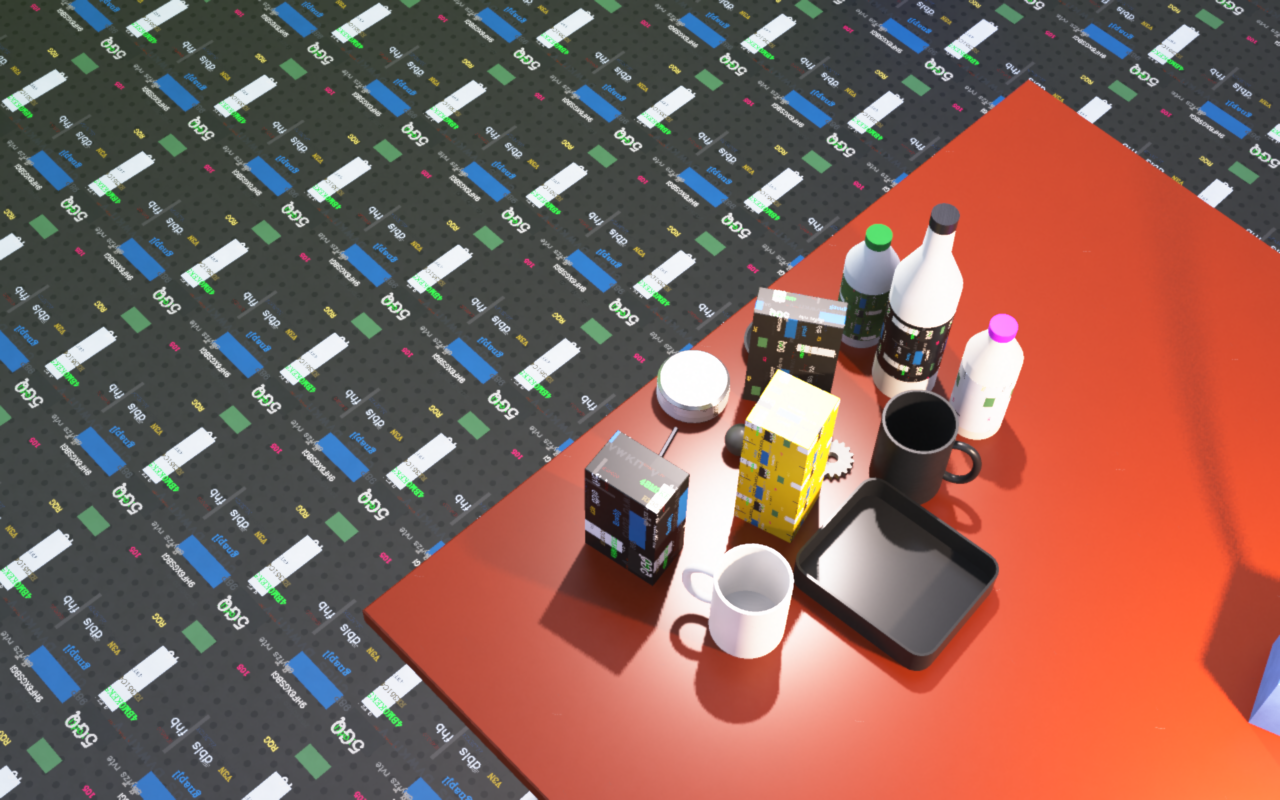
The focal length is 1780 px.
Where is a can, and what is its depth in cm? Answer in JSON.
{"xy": [693, 386], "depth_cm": 205.6}
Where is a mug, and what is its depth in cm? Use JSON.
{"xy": [919, 431], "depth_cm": 202.8}
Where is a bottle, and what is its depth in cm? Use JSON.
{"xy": [867, 286], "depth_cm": 203.3}
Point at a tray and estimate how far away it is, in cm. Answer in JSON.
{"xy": [895, 573], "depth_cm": 196.5}
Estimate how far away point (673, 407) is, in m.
2.05
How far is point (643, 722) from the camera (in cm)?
186.5
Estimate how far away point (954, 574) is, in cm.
196.5
